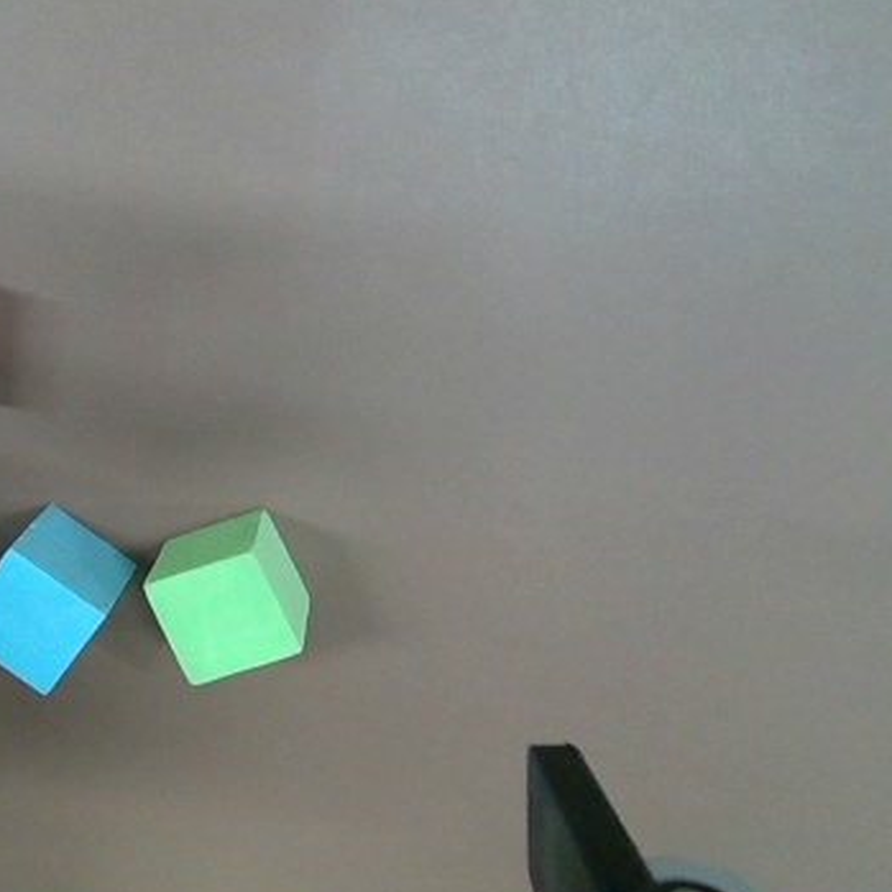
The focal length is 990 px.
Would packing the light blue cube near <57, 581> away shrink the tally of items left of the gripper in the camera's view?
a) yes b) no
a
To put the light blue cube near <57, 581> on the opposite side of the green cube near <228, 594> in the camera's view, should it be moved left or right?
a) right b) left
a
